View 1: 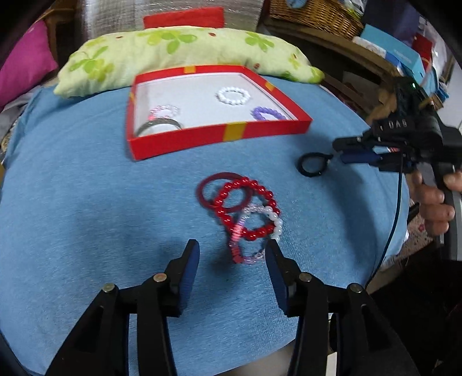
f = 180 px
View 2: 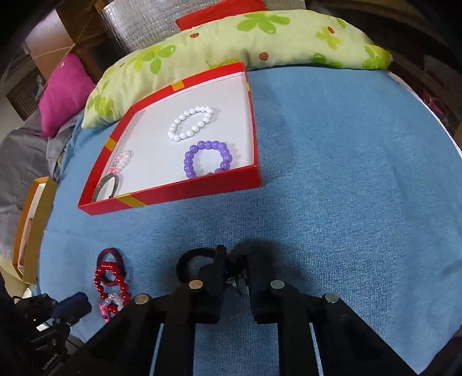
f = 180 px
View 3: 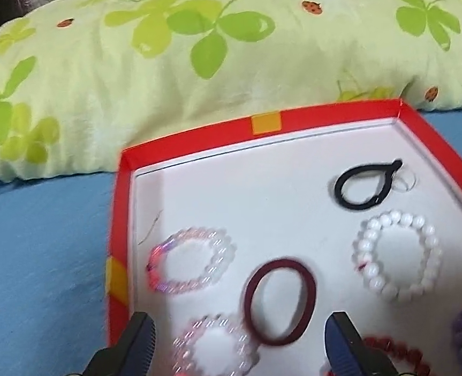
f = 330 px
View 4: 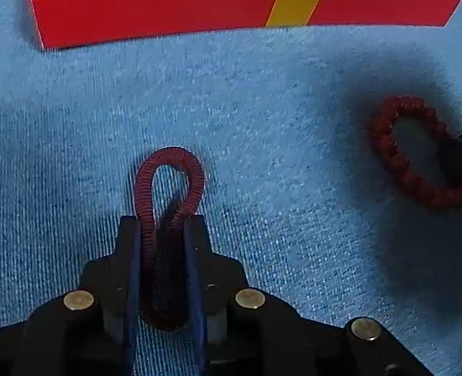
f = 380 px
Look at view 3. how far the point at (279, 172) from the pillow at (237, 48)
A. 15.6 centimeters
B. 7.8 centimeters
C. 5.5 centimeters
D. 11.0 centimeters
D
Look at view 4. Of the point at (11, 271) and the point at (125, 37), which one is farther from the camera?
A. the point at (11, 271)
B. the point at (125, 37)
B
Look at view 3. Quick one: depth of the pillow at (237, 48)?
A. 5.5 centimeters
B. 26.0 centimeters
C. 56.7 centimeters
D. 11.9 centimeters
B
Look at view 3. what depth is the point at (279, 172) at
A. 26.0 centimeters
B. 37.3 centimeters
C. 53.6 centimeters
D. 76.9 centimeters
A
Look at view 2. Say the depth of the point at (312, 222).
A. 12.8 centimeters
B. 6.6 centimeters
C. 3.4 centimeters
A
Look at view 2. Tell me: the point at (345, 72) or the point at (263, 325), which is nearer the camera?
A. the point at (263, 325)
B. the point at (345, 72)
A
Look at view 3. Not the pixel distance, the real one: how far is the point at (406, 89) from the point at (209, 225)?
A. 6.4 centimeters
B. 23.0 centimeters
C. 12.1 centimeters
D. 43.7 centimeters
B
